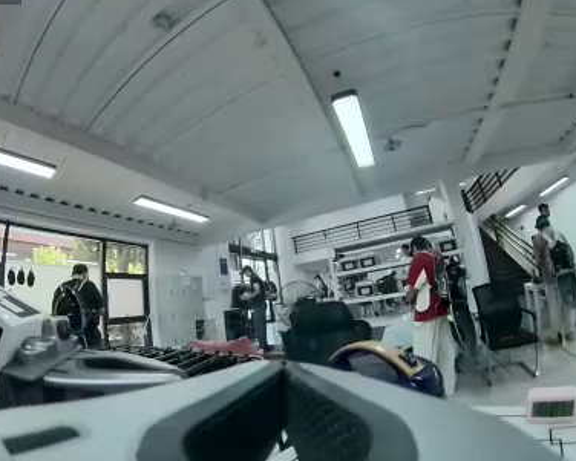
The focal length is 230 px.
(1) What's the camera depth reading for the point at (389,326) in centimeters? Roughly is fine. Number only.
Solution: 245
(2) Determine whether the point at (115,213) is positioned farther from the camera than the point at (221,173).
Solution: Yep.
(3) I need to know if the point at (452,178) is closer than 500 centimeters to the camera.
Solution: Yep.
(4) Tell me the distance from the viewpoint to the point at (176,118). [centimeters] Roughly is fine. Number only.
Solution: 195
